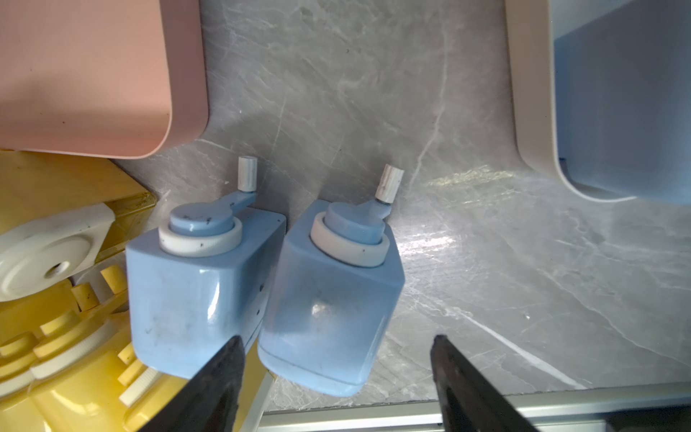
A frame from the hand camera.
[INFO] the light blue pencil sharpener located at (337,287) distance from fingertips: 23 mm
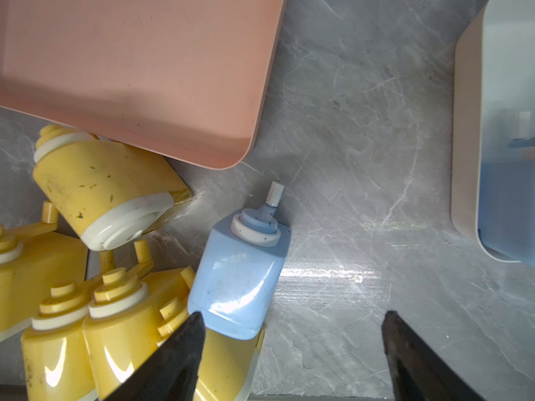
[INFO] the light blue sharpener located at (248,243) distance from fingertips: 63 mm
